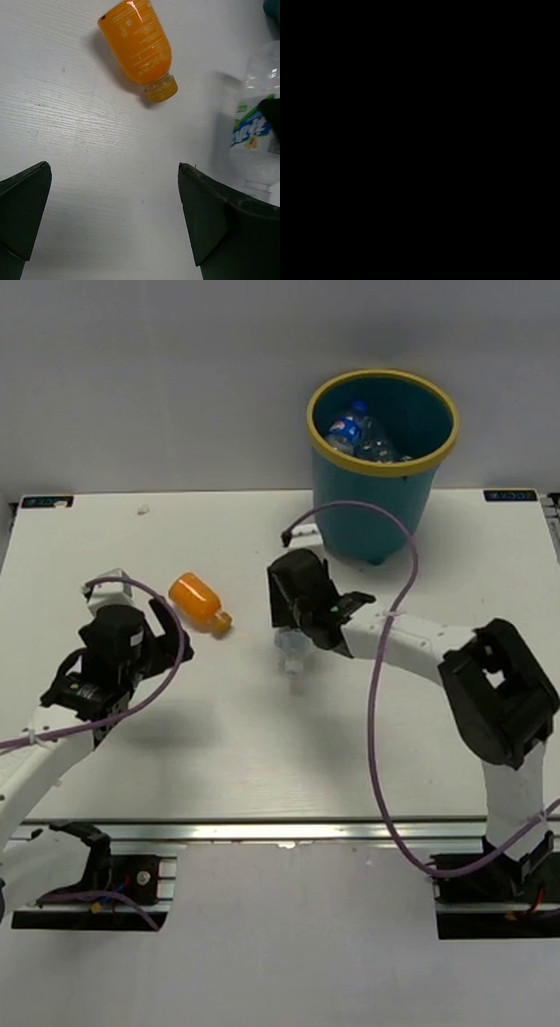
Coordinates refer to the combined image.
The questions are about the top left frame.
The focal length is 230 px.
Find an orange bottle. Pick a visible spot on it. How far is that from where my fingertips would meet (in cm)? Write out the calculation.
Where the fingertips would meet: pixel (113, 168), depth ≈ 14.9 cm
Orange bottle: pixel (138, 44), depth ≈ 24.3 cm
Forward = object depth - fingertip depth = 24.3 - 14.9 = 9.4 cm
Right of the fingertips ≈ 2.3 cm
Down from the fingertips ≈ -12.1 cm
Straight-line distance = sqrt(forward^2 + right^2 + down^2) = sqrt(9.4^2 + 2.3^2 + (-12.1)^2) = 15.5 cm
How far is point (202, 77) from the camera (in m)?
0.34
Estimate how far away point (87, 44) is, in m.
0.29
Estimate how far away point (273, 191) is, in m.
0.37
